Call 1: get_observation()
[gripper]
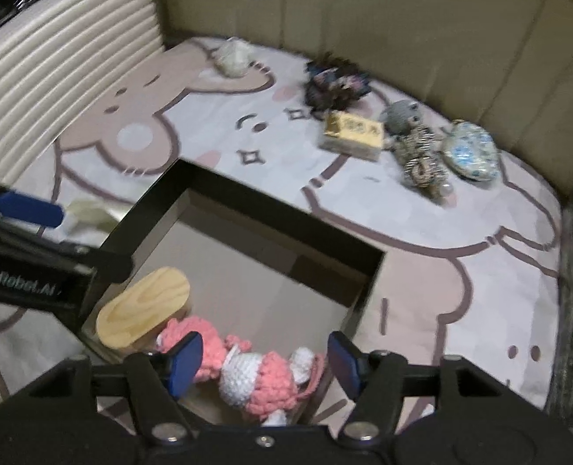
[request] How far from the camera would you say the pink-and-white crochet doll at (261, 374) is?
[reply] Roughly 200 millimeters
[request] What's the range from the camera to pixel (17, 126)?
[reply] Roughly 325 millimeters
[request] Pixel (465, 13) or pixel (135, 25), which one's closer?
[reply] Pixel (465, 13)
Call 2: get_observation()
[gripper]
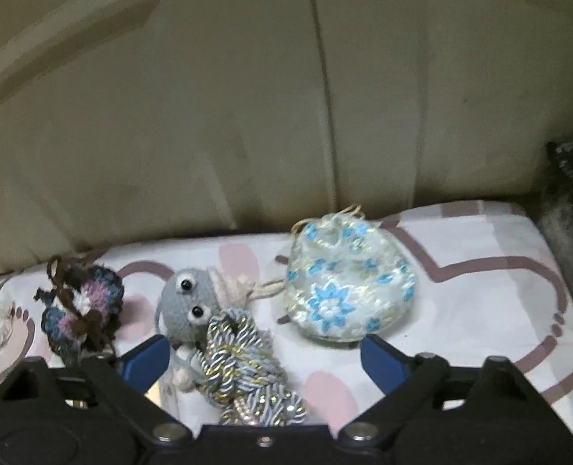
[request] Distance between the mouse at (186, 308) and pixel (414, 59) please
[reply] Roughly 217 millimeters
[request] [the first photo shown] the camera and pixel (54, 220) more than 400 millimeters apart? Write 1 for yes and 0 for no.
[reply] 0
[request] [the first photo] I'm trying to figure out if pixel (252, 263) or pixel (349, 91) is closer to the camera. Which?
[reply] Pixel (252, 263)
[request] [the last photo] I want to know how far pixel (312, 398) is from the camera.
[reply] Roughly 177 millimeters
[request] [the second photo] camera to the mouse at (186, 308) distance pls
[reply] Roughly 191 millimeters
